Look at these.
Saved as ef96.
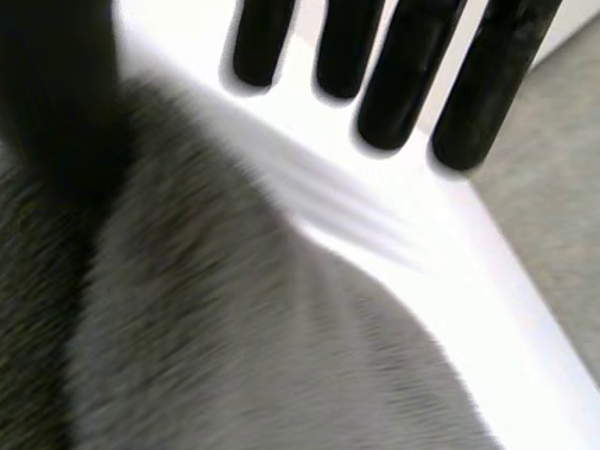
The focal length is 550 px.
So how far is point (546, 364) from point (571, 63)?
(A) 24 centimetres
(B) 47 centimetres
(B) 47 centimetres
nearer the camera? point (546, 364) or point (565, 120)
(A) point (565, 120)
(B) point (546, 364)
(B) point (546, 364)
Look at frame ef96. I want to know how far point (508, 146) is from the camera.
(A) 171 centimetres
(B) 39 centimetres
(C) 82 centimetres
(C) 82 centimetres
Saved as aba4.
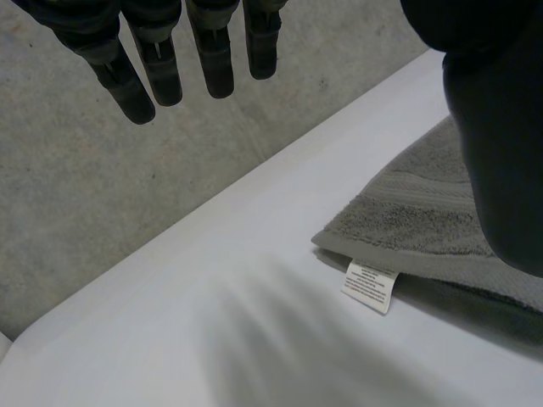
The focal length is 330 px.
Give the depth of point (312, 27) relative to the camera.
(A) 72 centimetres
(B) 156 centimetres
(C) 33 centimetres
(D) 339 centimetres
(A) 72 centimetres
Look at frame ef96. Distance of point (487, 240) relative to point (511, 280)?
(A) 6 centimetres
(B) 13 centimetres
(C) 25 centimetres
(A) 6 centimetres
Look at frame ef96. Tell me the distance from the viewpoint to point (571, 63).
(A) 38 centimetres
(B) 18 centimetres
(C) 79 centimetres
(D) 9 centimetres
(C) 79 centimetres
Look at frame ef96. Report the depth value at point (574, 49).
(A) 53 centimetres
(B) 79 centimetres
(B) 79 centimetres
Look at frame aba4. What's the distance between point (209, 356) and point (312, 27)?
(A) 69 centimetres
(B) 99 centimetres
(A) 69 centimetres
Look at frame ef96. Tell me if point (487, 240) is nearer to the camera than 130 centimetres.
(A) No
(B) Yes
(B) Yes
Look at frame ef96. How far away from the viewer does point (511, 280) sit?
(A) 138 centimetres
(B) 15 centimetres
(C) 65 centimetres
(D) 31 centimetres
(C) 65 centimetres
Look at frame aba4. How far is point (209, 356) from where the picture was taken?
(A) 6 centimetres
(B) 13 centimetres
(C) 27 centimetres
(C) 27 centimetres
